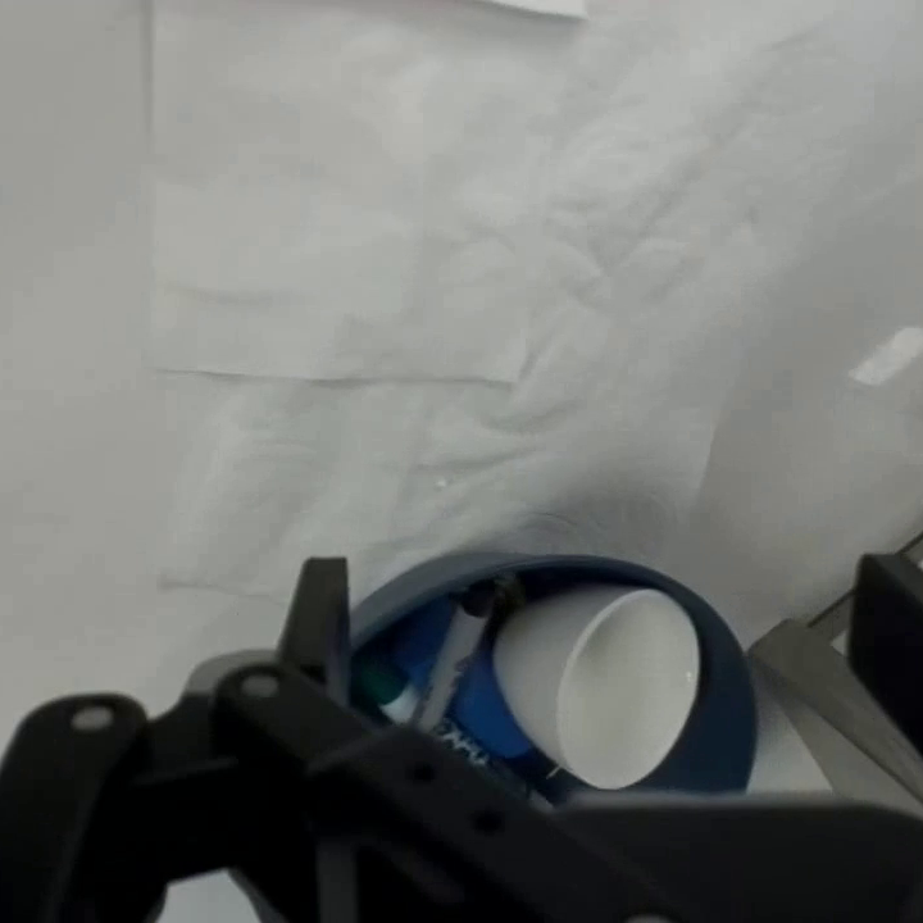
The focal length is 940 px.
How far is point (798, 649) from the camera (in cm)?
38.2
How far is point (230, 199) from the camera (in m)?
0.274
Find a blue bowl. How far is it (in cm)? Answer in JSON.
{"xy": [710, 758], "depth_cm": 32.9}
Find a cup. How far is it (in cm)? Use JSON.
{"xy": [596, 651], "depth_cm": 28.6}
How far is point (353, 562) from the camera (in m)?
0.326
